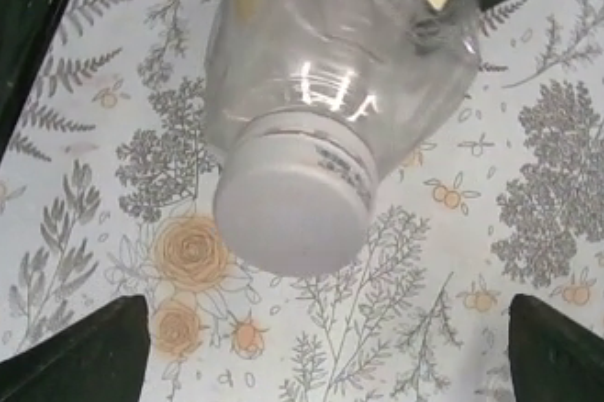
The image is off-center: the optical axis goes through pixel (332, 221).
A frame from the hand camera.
Question: Give the 3D coordinates of the labelled bottle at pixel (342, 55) relative to the camera origin, in inches, with the axis convention x forward, y left, z up.
Answer: 7.2, -0.1, 1.7

